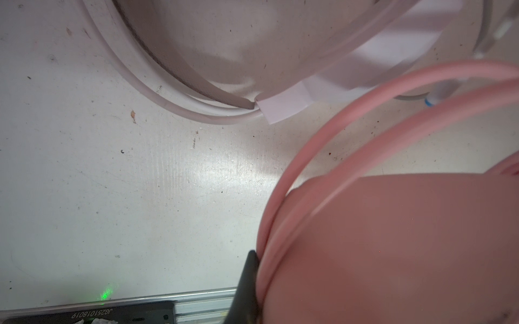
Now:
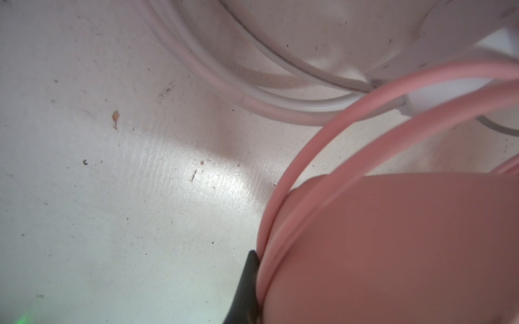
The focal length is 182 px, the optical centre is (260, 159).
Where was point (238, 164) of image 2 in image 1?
[223, 127]
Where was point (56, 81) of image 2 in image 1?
[92, 101]
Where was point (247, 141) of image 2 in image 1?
[223, 108]
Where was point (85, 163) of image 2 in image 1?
[122, 152]
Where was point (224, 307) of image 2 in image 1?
[246, 244]
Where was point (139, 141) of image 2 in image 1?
[151, 127]
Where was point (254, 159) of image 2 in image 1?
[233, 120]
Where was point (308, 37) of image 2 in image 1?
[243, 19]
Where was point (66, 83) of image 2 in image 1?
[98, 101]
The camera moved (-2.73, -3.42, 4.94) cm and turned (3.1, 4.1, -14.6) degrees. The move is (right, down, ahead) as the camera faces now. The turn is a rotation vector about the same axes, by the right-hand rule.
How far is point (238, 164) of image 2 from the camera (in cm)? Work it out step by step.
Match in image 1: (223, 127)
Lens distortion: small
Corrected for the turn = (223, 127) rotated by (-3.1, -4.1, 14.6) degrees = (218, 127)
Disparity in y = 127 − 164 = -37 px
Pixels from centre = 127 − 159 = -32 px
Depth = (focal length × move down − pixels from centre × move ahead) ÷ disparity = (182 × (-3.42) − (-32) × 4.94) ÷ (-37) = (-622.44 − (-158.08)) ÷ (-37) = -464.36 ÷ (-37) = 12.6 cm
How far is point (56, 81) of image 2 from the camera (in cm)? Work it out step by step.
Match in image 1: (92, 101)
Lens distortion: small
Corrected for the turn = (92, 101) rotated by (-3.1, -4.1, 14.6) degrees = (91, 64)
Disparity in x = 91 − 56 = 35 px
Pixels from centre = 91 − 260 = -169 px
Depth = (focal length × move right − pixels from centre × move ahead) ÷ disparity = (182 × (-2.73) − (-169) × 4.94) ÷ 35 = (-496.86 − (-834.86)) ÷ 35 = 338 ÷ 35 = 9.7 cm
